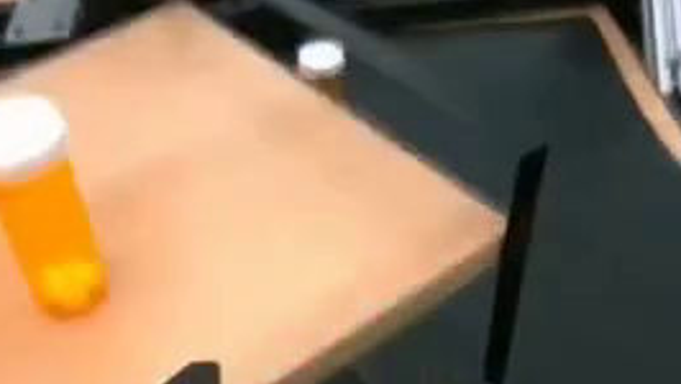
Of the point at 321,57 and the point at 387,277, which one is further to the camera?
the point at 321,57

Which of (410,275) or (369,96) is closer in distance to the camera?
(410,275)

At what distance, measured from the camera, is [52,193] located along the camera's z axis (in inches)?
8.36

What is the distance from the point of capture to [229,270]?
24.5cm

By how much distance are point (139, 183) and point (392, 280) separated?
0.315 ft

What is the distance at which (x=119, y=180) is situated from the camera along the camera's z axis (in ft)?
0.917

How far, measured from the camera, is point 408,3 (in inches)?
24.32

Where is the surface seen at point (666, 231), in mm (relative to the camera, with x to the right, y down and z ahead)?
(168, 22, 454)

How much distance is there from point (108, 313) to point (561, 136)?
1.160ft

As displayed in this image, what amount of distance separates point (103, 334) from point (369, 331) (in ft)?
0.247

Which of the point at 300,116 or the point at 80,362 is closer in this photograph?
the point at 80,362

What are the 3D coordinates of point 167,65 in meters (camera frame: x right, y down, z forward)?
(-0.071, -0.051, 0.335)

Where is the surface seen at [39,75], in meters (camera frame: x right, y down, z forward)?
(-0.124, -0.048, 0.333)

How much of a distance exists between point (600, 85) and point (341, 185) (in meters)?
0.333

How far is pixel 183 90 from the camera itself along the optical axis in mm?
319

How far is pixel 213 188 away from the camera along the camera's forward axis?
0.274 metres

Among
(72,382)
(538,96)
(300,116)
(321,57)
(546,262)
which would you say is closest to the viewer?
(72,382)

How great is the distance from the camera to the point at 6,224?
0.215 meters

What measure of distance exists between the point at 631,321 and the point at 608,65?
0.718 feet

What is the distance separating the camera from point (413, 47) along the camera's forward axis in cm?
60.2

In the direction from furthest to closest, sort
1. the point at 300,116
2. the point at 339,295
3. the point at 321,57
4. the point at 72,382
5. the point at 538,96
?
1. the point at 538,96
2. the point at 321,57
3. the point at 300,116
4. the point at 339,295
5. the point at 72,382

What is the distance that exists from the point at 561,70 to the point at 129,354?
420 mm

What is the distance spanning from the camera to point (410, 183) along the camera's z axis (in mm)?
272
